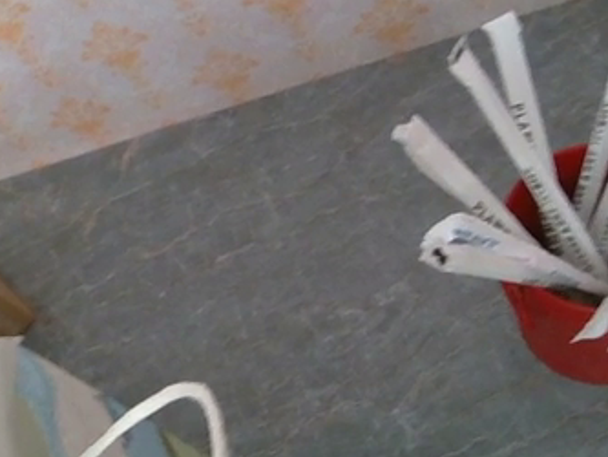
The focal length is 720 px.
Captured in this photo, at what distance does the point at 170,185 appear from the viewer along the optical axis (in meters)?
0.61

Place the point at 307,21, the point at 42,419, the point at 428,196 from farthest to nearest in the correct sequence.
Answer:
the point at 307,21
the point at 428,196
the point at 42,419

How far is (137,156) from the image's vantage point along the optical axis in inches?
25.18

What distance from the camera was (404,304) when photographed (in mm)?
494

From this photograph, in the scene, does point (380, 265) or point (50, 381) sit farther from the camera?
point (380, 265)

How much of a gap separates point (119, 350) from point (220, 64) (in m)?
0.25

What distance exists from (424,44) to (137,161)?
0.882 ft

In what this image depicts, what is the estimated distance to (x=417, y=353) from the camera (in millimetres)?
474

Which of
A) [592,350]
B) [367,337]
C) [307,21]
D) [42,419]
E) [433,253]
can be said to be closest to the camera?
[42,419]

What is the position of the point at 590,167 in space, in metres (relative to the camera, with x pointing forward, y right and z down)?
(0.371, 0.144, -0.031)

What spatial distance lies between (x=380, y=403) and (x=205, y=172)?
0.823 ft

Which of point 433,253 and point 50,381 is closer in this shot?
point 50,381

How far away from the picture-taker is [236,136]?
0.61 m

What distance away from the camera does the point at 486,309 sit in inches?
18.72

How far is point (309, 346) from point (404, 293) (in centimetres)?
7.5

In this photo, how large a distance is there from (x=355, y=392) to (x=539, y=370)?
115 millimetres

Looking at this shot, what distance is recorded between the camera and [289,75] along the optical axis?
0.62 m

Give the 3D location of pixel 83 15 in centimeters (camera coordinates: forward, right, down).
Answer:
(54.1, -17.2, -16.6)

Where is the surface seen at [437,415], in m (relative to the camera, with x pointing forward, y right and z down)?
(0.451, 0.082, 0.116)

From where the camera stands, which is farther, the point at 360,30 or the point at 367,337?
the point at 360,30

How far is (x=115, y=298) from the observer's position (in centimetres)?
56.9

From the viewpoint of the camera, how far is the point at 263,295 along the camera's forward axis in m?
0.53

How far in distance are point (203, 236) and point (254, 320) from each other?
0.09 meters
